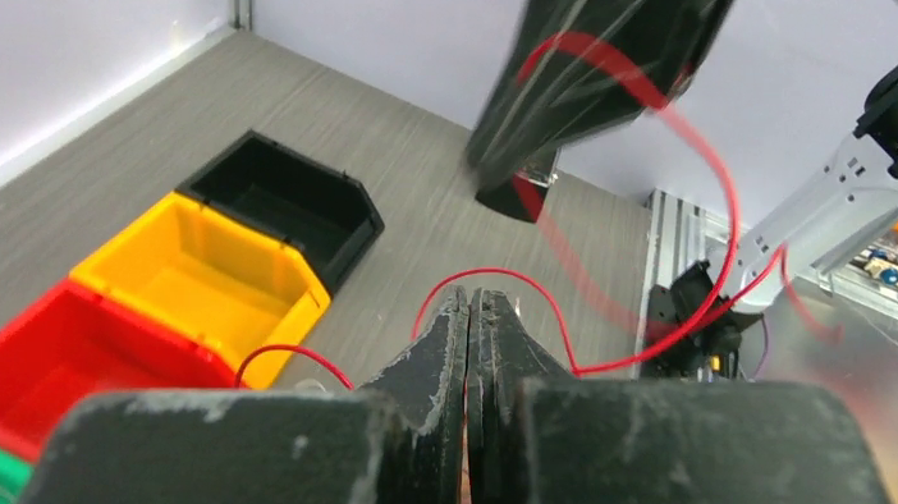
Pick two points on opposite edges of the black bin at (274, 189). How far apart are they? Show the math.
Real size ≈ 18.4 cm
Edges: (220, 153), (365, 252)
Size in pixels = sqrt((365 - 220)^2 + (252 - 153)^2) = 176 px
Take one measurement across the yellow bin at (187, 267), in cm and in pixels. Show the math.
Real size ≈ 18.7 cm
Edges: (123, 230), (307, 333)
Size in pixels = sqrt((307 - 123)^2 + (333 - 230)^2) = 211 px
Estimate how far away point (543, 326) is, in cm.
65.8
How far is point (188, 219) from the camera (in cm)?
54.0
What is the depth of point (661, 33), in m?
0.20
